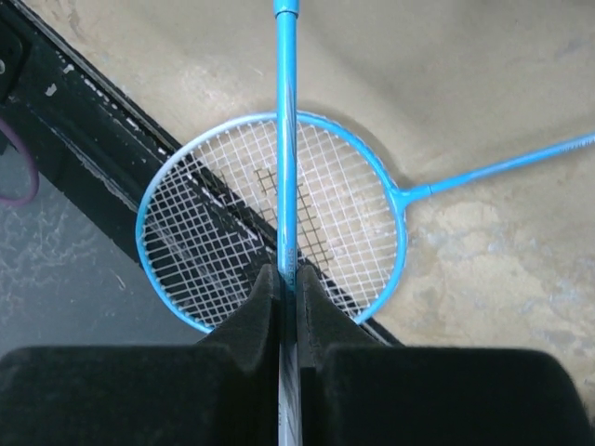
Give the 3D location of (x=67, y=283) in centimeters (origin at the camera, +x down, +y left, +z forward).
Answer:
(6.5, 24.6, 42.4)

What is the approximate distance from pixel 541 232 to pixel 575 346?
98 millimetres

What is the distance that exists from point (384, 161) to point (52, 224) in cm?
33.3

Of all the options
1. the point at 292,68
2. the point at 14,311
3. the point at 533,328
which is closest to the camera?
the point at 292,68

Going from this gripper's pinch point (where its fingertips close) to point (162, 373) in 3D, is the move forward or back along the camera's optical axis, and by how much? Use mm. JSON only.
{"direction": "back", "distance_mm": 117}

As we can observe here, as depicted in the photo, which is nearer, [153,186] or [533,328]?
[533,328]

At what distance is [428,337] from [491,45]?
226 mm

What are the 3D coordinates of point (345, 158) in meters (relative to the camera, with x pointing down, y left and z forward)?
(-0.049, -0.036, 0.312)

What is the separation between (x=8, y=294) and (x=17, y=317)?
0.101 ft

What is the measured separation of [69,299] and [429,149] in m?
0.394

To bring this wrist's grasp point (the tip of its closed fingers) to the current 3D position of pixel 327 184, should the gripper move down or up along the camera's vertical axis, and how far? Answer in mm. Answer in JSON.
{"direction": "up", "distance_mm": 48}

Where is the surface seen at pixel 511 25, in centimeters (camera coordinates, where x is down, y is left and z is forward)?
(-12.6, -13.7, 25.8)

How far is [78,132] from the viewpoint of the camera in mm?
367

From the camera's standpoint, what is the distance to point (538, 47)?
25.8cm

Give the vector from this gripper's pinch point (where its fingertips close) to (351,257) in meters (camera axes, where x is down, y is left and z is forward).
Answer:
(0.011, -0.048, 0.188)

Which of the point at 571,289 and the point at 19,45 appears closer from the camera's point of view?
the point at 571,289

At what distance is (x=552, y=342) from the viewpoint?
313 millimetres

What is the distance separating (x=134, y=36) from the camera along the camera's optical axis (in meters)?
0.329

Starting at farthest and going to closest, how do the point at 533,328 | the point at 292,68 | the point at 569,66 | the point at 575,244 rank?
the point at 533,328
the point at 575,244
the point at 569,66
the point at 292,68

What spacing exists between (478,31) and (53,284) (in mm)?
460

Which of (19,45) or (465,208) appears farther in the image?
(19,45)

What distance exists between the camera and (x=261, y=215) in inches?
13.59

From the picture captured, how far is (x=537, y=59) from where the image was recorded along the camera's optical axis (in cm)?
26.0

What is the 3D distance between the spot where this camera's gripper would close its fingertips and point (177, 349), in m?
0.116

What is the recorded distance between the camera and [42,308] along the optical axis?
1.467ft

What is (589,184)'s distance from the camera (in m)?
0.273

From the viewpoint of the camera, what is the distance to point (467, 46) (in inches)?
10.56
